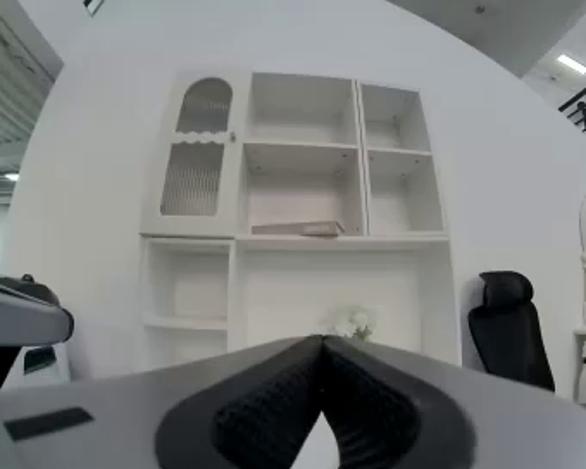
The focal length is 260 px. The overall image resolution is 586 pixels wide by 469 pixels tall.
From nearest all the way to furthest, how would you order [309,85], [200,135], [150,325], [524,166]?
[150,325] → [200,135] → [309,85] → [524,166]

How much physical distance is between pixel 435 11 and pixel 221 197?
5.415 meters

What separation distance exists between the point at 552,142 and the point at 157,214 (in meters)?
2.245

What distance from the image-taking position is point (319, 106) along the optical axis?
1.045 meters

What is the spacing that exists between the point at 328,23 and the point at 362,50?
0.301m

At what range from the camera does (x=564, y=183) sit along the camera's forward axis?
1107 millimetres

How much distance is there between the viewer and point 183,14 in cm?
125.2

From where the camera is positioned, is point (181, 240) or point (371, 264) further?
point (371, 264)

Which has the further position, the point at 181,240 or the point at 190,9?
the point at 190,9

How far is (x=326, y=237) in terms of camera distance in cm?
76.0

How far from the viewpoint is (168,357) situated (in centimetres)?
87.4

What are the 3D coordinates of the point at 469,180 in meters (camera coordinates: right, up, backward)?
(0.864, 0.259, -1.082)

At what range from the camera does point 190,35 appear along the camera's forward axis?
3.972 ft

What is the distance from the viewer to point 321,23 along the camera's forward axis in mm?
1266

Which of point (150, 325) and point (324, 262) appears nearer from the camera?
point (150, 325)

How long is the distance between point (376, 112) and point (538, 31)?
16.869 ft

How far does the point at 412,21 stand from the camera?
4.376 ft

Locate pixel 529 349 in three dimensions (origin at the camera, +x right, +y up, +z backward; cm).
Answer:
(100.0, -52.7, -81.5)

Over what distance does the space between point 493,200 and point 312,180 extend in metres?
0.920

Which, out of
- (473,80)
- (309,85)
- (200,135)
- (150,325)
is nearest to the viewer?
(150,325)

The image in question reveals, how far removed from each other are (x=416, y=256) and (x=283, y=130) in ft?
2.594

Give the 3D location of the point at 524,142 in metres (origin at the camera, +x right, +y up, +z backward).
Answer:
(1.399, 0.547, -1.153)

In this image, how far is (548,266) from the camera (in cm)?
99.6
